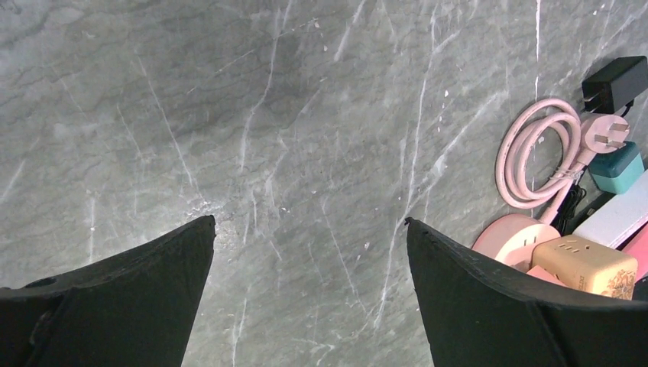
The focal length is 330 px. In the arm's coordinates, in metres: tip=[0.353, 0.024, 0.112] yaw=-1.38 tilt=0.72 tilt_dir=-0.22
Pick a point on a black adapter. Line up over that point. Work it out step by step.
Black adapter: pixel (613, 87)
Spot straight below the gripper: (269, 177)
Offset right in the image ≈ 0.313 m
Offset up in the image ≈ 0.072 m
Image right, in the arm's axes = (cos(yaw), sin(yaw)) = (cos(-1.38), sin(-1.38)) = (0.190, -0.982)
Image up, in the arm's axes = (-sin(yaw), cos(yaw)) = (0.982, 0.190)
Move = offset right × image right + offset up × image up = 0.313 × (0.190, -0.982) + 0.072 × (0.982, 0.190) = (0.130, -0.294) m
Goal = tip + move = (0.353, 0.024) + (0.130, -0.294) = (0.483, -0.270) m
Distance to move = √(0.130² + (-0.294)²) = 0.321 m
Lined up before the move (within 0.02 m)? 0.321 ≥ 0.02, so no
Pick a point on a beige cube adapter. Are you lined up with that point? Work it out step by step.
Beige cube adapter: pixel (594, 269)
Spot straight below the gripper: (269, 177)
Offset right in the image ≈ 0.256 m
Offset up in the image ≈ -0.078 m
Image right, in the arm's axes = (cos(yaw), sin(yaw)) = (cos(-1.38), sin(-1.38)) = (0.190, -0.982)
Image up, in the arm's axes = (-sin(yaw), cos(yaw)) = (0.982, 0.190)
Move = offset right × image right + offset up × image up = 0.256 × (0.190, -0.982) + (-0.078) × (0.982, 0.190) = (-0.028, -0.266) m
Goal = tip + move = (0.353, 0.024) + (-0.028, -0.266) = (0.325, -0.242) m
Distance to move = √((-0.028)² + (-0.266)²) = 0.267 m
Lined up (within 0.02 m)? 0.267 ≥ 0.02, so no
